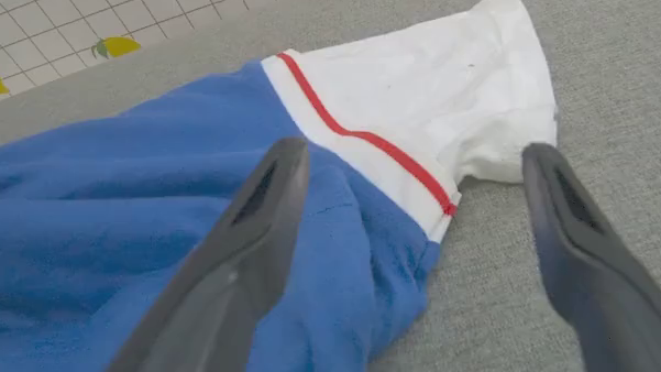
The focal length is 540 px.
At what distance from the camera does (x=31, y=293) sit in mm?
203

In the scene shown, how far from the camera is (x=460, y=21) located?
10.08 inches

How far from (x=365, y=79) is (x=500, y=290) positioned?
0.12m

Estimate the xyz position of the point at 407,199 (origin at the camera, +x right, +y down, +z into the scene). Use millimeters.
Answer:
(28, 5, 191)

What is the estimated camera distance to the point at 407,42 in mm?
256

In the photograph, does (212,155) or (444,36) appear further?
(444,36)

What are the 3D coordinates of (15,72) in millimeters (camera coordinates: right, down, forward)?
(-524, -193, 946)

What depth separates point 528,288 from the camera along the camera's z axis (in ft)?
0.55

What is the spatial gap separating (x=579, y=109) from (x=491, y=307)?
0.09 m

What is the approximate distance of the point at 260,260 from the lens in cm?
8.4

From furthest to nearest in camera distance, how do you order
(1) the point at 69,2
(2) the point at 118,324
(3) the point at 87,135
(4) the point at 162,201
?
(1) the point at 69,2 → (3) the point at 87,135 → (4) the point at 162,201 → (2) the point at 118,324

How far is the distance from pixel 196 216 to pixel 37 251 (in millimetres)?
56

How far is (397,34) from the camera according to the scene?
267 mm

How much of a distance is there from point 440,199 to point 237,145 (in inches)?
3.37

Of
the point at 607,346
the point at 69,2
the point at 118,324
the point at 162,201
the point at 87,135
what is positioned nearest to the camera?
the point at 607,346

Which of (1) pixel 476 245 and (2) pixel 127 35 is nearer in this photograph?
(1) pixel 476 245

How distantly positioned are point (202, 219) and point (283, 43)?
0.16m

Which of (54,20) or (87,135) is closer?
(87,135)

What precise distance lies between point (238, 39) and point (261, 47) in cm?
3.1

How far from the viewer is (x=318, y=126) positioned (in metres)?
0.23

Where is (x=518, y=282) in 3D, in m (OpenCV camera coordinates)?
(0.060, 0.030, 0.171)

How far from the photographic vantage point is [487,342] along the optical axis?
0.16 metres

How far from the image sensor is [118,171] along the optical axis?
8.48 inches
